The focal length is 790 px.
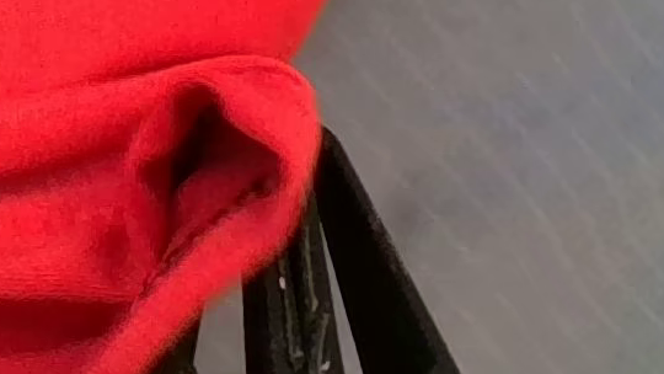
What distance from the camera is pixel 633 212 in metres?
0.169

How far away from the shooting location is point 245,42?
0.417ft

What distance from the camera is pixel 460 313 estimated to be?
0.527 feet

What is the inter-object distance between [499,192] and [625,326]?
4.2 cm

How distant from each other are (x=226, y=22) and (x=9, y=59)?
0.117ft

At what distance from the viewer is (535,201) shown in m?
0.160

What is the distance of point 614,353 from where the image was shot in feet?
0.574

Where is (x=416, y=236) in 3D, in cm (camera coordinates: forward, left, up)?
(15.4, -1.5, -0.9)

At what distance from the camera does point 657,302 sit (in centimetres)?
17.6

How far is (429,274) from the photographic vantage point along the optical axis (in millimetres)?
157

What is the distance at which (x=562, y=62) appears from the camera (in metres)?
0.155

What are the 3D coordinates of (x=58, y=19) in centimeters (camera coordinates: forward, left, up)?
(12.0, 4.4, 2.7)

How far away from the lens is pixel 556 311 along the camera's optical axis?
16.8cm

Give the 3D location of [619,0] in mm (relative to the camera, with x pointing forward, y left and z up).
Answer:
(157, -53, 35)
